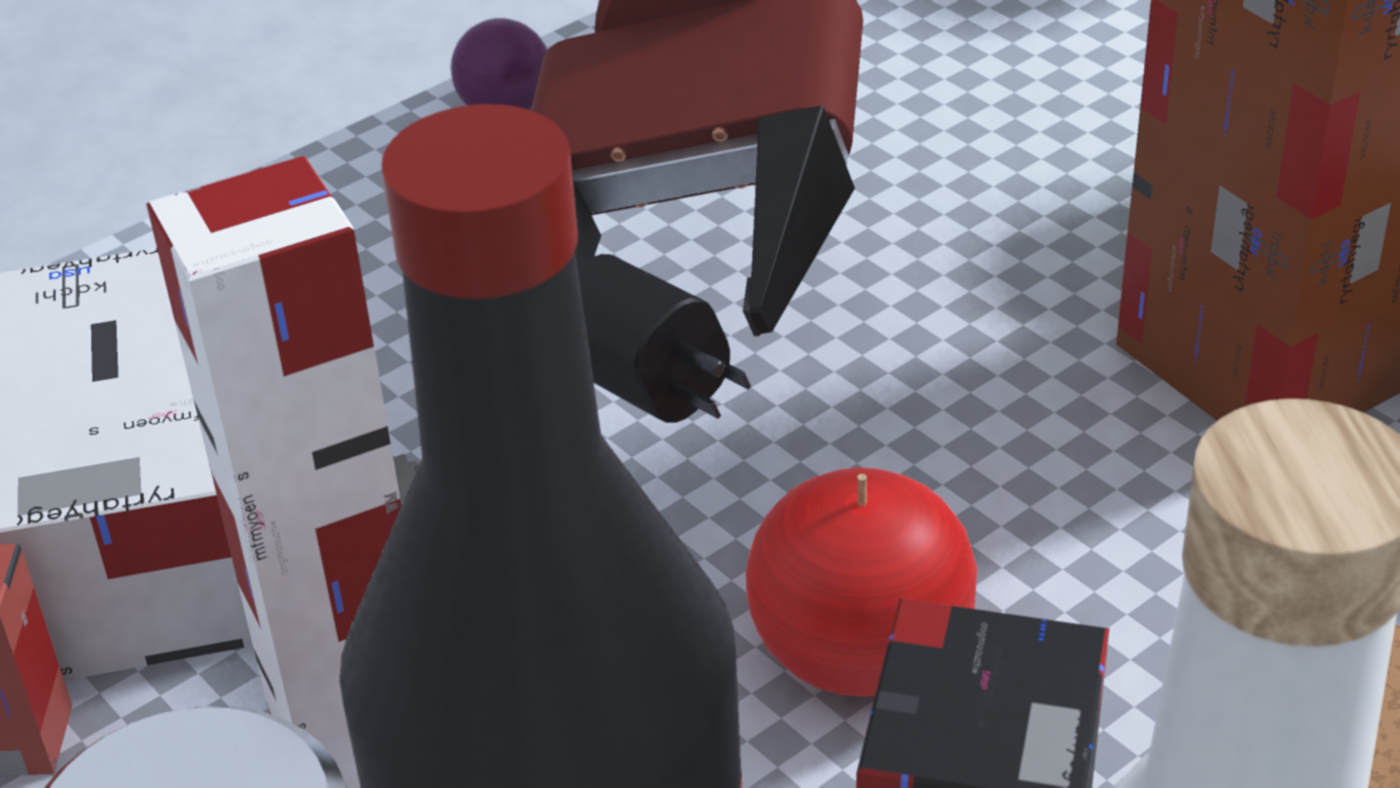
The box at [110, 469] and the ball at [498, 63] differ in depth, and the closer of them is the box.
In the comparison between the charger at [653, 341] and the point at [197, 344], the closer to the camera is the point at [197, 344].
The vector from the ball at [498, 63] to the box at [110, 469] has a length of 283 mm.
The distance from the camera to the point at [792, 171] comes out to 679 mm.
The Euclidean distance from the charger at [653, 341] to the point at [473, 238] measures 293 mm.
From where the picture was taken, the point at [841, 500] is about 647 mm away.
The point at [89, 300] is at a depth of 728 mm.
